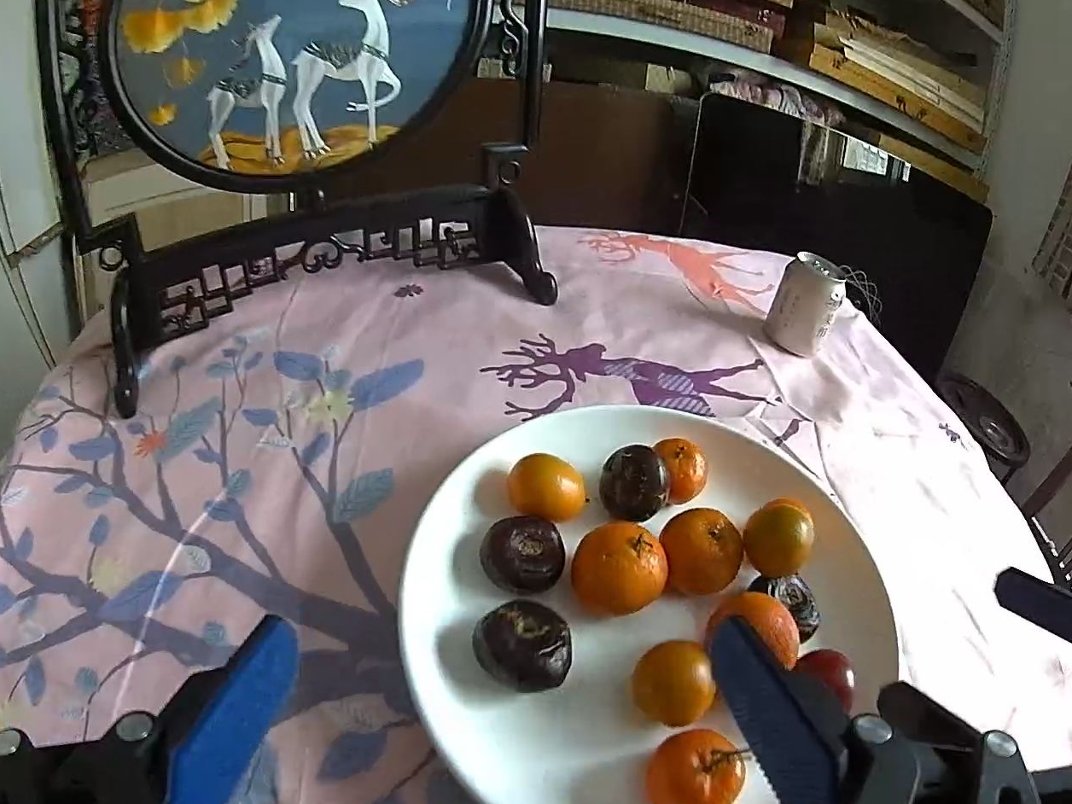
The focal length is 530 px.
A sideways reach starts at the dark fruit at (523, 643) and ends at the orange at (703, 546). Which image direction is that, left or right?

Right

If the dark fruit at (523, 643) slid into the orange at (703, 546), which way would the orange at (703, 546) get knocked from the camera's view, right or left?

Right

